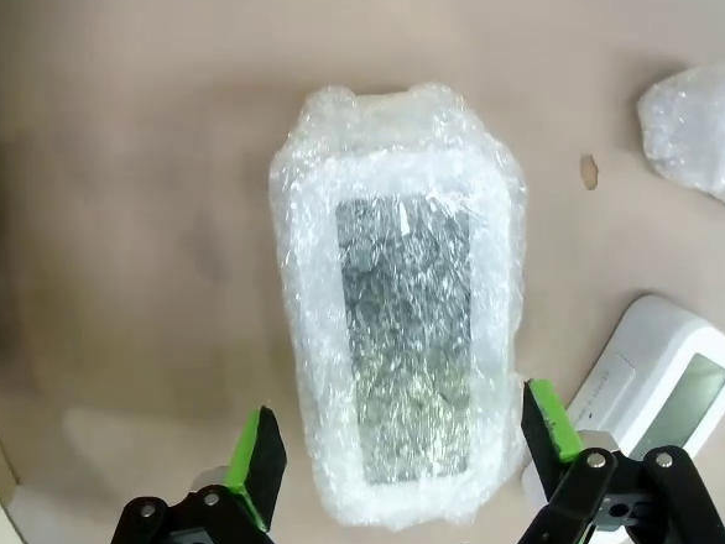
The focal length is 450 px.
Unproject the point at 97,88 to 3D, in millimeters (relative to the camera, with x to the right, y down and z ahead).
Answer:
(-125, -87, 172)

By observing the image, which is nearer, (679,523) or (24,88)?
(679,523)

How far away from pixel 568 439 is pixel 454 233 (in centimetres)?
7.5

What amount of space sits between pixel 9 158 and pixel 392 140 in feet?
0.650

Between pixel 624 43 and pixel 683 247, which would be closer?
pixel 624 43

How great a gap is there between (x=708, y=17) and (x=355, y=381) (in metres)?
0.276

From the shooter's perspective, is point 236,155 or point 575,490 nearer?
point 575,490

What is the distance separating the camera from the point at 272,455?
123 mm

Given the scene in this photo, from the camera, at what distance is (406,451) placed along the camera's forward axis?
167 millimetres

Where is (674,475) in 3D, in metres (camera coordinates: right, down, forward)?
(0.070, 0.045, 0.076)

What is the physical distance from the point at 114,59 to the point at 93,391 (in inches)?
6.80

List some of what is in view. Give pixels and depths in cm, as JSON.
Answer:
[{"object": "bare clock", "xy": [662, 395], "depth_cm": 17.4}, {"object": "wrapped clock", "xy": [396, 308], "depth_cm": 15.0}]

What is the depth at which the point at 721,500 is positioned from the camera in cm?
22.7

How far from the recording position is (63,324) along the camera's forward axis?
201mm

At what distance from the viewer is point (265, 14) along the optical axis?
17.0 cm

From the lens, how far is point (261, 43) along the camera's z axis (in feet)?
0.569

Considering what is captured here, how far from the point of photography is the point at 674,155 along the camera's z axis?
0.158m

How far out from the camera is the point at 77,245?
190 millimetres
